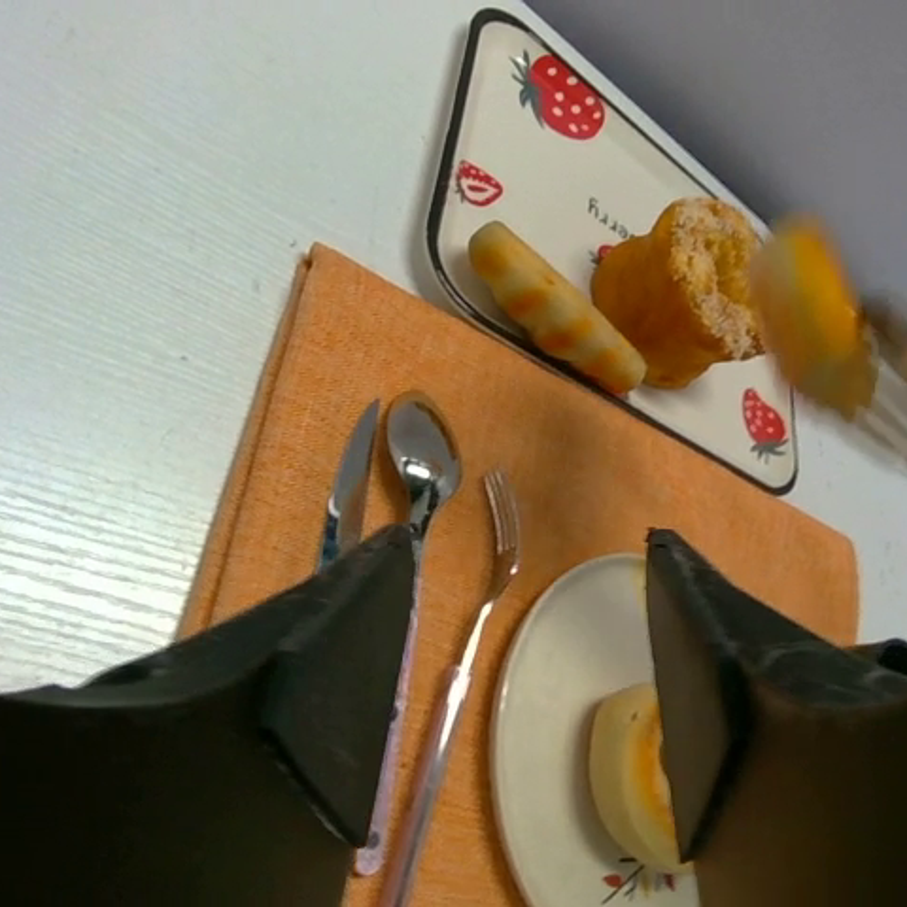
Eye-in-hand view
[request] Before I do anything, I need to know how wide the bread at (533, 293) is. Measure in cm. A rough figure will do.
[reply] 4cm.
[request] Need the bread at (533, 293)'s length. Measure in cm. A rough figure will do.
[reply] 13cm.
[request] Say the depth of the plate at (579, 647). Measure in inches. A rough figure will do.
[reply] 15in.
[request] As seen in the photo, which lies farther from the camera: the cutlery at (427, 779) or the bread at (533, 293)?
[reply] The bread.
